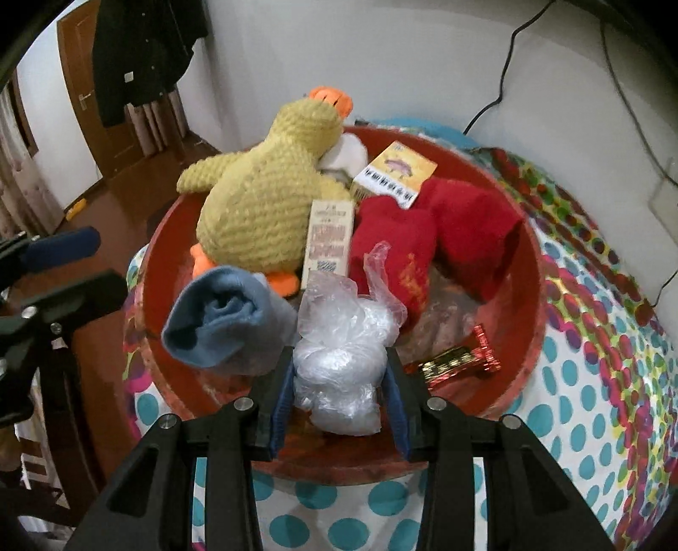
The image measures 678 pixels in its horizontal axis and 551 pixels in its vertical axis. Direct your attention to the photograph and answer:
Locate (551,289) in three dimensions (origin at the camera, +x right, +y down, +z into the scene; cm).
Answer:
(21.5, 0.2, 19.9)

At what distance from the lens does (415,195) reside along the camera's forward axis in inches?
7.86

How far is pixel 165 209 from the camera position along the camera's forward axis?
0.516 metres

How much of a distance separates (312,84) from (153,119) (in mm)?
2142

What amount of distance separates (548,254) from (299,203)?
0.272m

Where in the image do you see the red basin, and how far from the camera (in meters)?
(530, 339), 0.125 meters

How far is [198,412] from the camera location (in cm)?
11.9

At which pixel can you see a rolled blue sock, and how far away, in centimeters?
(220, 322), 10.4 centimeters

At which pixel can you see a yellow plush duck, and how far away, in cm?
(259, 204), 15.4 cm

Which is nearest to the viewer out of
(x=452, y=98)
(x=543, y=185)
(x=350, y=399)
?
(x=350, y=399)

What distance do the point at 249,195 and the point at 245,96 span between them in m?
0.955

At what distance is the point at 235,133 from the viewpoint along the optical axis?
1.044m

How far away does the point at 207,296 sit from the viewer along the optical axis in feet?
0.361

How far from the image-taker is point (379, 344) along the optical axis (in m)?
0.106

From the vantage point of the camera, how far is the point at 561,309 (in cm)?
18.6

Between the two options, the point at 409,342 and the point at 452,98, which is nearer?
the point at 409,342

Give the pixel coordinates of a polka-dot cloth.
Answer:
[593, 382]

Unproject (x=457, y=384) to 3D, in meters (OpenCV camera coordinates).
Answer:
(0.077, 0.063, 0.149)

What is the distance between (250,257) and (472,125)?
0.374m

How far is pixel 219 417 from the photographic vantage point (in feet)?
0.221

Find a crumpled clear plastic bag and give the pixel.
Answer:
[343,360]

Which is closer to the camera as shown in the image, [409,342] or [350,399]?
[350,399]
